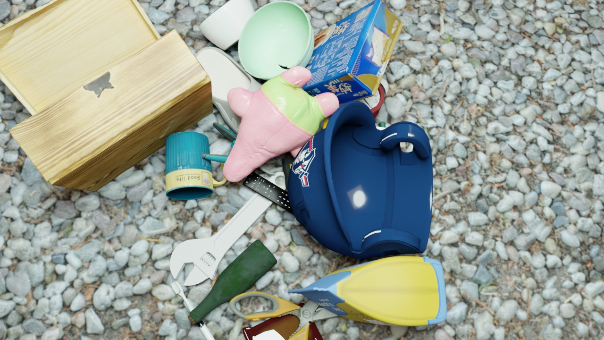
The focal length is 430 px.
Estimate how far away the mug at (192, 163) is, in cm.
79.7
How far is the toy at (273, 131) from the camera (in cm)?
74.8
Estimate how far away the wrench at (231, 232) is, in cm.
79.4
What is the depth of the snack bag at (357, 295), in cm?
68.0
